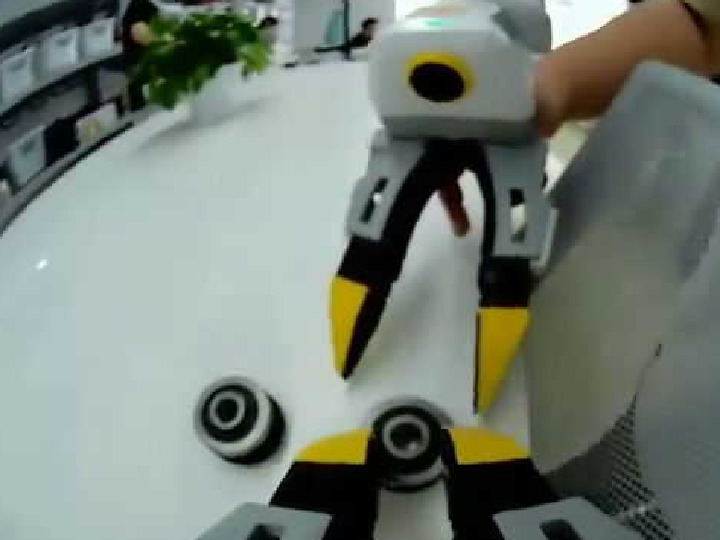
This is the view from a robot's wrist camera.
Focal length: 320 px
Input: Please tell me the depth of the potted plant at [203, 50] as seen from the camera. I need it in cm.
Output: 50.7
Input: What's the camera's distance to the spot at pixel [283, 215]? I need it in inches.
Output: 11.4
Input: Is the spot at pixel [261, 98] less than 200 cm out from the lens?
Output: yep
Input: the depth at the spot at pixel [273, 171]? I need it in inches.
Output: 14.5
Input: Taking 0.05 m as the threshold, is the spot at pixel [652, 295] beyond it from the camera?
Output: yep
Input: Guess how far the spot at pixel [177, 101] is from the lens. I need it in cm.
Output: 58.4
